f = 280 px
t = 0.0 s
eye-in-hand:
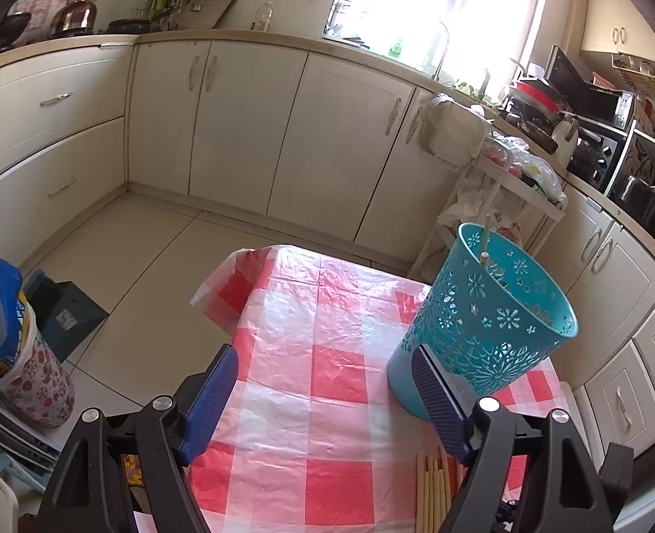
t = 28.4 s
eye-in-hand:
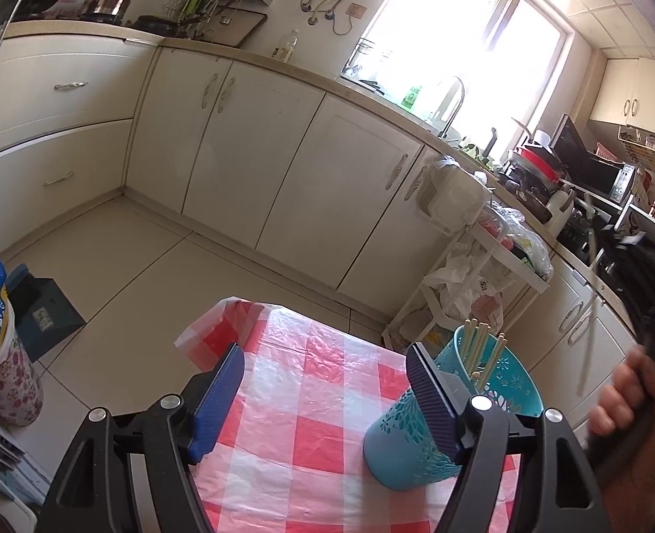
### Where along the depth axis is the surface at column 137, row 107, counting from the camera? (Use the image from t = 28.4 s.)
0.817 m.

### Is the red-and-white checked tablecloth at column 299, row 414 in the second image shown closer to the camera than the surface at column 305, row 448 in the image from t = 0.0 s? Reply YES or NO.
NO.

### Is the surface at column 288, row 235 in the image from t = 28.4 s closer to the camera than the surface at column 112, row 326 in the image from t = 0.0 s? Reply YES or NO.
NO.

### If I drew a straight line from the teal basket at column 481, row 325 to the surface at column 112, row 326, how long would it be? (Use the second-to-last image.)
0.856 m.

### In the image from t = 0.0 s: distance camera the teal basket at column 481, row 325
0.158 m.

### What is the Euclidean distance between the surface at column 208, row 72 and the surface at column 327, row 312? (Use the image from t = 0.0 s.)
0.992 m.

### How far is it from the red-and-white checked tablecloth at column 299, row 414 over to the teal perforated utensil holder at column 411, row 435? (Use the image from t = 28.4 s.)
0.117 m.

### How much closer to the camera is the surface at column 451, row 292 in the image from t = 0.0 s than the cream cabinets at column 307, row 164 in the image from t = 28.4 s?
0.735 m.

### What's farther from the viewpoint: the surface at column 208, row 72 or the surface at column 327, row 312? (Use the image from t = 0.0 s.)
The surface at column 208, row 72.

